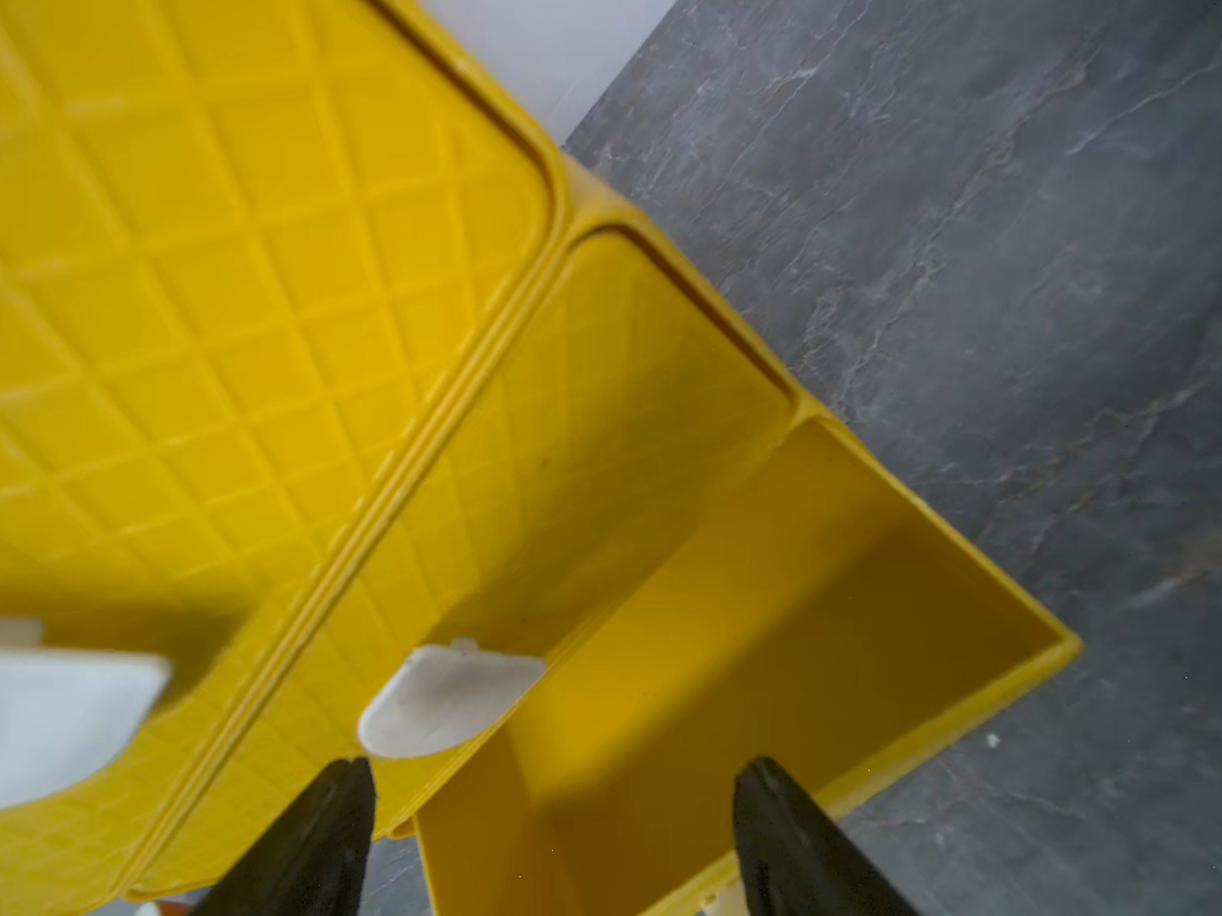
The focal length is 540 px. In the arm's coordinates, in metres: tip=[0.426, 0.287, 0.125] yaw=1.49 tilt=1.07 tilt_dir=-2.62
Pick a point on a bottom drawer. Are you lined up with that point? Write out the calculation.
Bottom drawer: pixel (825, 635)
Where the gripper would land if lowered vertically: (802, 746)
Offset right in the image ~ 0.011 m
Offset up in the image ~ 0.030 m
Image right, in the arm's axes = (cos(yaw), sin(yaw)) = (cos(1.49), sin(1.49)) = (0.081, 0.997)
Image up, in the arm's axes = (-sin(yaw), cos(yaw)) = (-0.997, 0.081)
Move = offset right * image right + offset up * image up = 0.011 * (0.081, 0.997) + 0.030 * (-0.997, 0.081) = (-0.029, 0.013) m
Target = tip + move = (0.426, 0.287) + (-0.029, 0.013) = (0.397, 0.300) m
Length of the move = sqrt((-0.029)**2 + 0.013**2) = 0.032 m
Lined up (within 0.02 m)? 0.032 >= 0.02, so no
